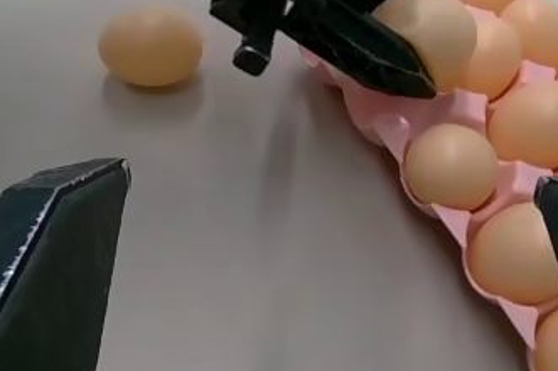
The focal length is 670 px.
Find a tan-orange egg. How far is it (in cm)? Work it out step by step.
Pixel: (511, 260)
Endpoints: (496, 214), (526, 304)
Span in pixels = √((526 - 496)² + (304 - 214)²) = 95 px
Actual span ≈ 3.7 cm
Distance from the camera = focal length × actual span / span in pixels = 670 × 3.7 / 95 = 26.1 cm
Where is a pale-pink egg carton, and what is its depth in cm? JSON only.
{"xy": [388, 120], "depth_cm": 29.7}
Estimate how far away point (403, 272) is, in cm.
29.4
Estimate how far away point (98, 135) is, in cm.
31.0
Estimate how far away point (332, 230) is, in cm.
30.1
